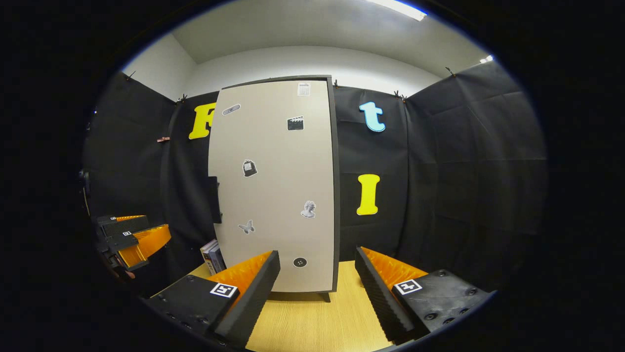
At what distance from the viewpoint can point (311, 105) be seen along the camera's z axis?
437 millimetres

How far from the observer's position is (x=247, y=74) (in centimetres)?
107.2

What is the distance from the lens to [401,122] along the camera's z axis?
1.198 m

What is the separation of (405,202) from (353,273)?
781 mm

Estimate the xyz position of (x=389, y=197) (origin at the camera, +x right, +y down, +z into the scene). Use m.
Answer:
(0.613, 0.192, 1.154)

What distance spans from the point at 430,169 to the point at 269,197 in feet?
3.609

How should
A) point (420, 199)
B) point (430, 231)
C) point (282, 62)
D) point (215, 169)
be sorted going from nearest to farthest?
point (215, 169), point (430, 231), point (420, 199), point (282, 62)

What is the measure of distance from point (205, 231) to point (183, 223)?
0.191 metres

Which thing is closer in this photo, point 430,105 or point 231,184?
point 231,184

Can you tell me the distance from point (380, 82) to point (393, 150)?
0.856 meters

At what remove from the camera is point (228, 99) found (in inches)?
16.26

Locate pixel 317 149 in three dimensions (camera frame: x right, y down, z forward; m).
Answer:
(0.014, -0.083, 0.435)

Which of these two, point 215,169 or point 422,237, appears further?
point 422,237

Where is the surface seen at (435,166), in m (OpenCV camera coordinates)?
(0.863, -0.079, 0.870)

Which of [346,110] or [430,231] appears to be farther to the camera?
[346,110]

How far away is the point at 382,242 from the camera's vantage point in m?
1.139

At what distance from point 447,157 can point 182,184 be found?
1.799m

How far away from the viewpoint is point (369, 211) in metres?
1.150

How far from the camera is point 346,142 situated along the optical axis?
3.810 ft

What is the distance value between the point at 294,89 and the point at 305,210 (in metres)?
0.423

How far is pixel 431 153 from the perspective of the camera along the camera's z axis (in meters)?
0.912

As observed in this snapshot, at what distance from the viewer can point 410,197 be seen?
1.103 m

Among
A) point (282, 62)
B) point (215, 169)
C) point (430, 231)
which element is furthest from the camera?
point (282, 62)
